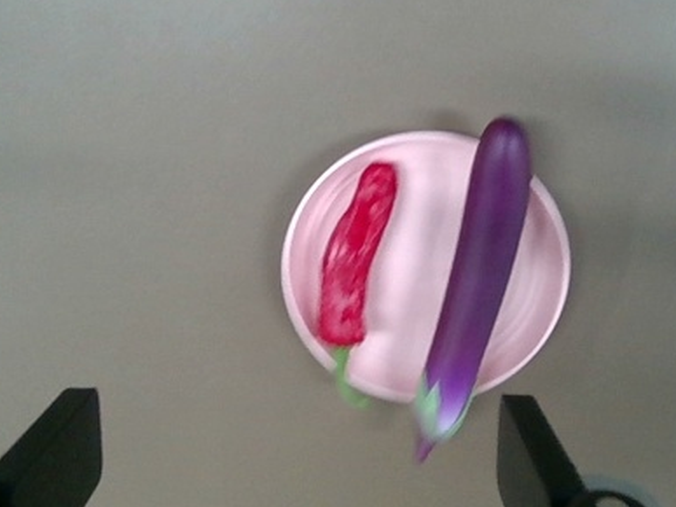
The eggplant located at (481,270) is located 28.5 cm from the end effector's fingertips.
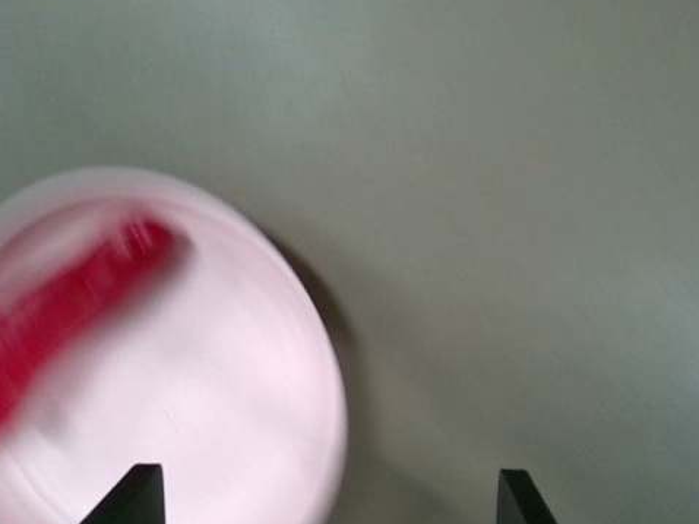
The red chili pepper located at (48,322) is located 16.2 cm from the end effector's fingertips.
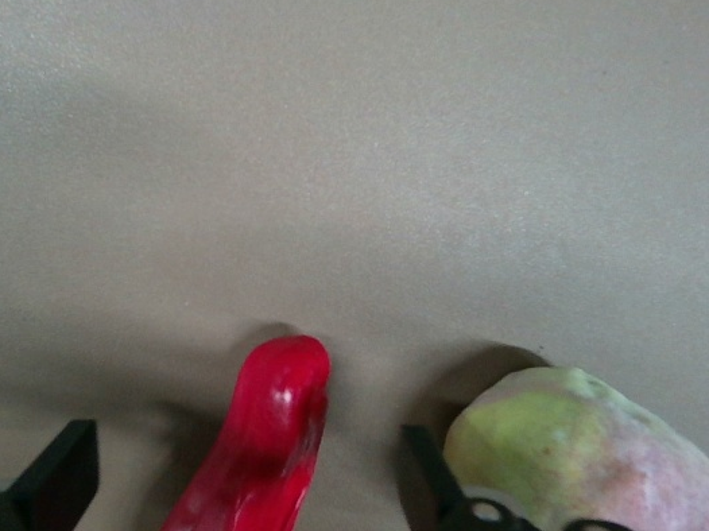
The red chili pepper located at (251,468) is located 1.9 cm from the end effector's fingertips.
